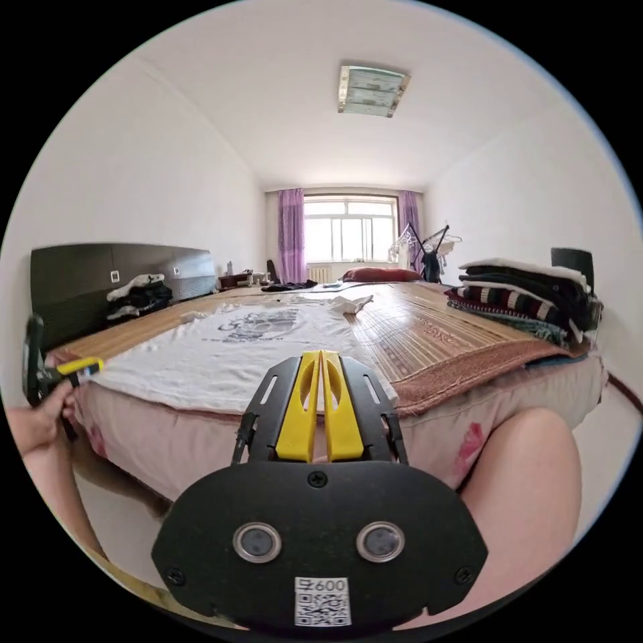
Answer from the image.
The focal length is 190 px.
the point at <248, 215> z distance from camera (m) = 3.38
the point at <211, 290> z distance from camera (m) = 2.27
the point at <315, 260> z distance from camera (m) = 4.74
